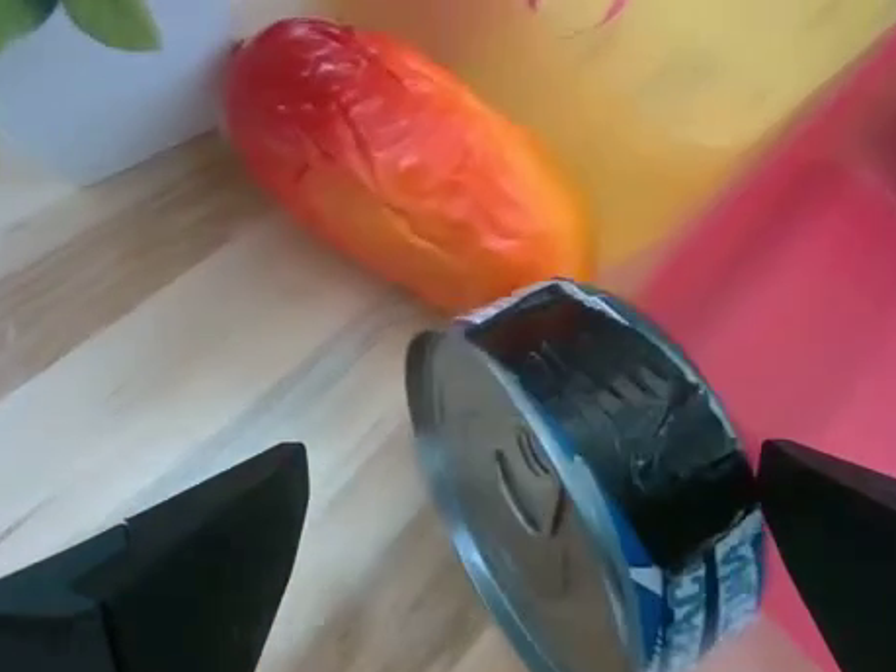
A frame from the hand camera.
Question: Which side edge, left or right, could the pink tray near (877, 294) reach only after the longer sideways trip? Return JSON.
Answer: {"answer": "left"}

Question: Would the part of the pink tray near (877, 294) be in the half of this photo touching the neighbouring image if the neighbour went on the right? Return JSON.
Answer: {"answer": "yes"}

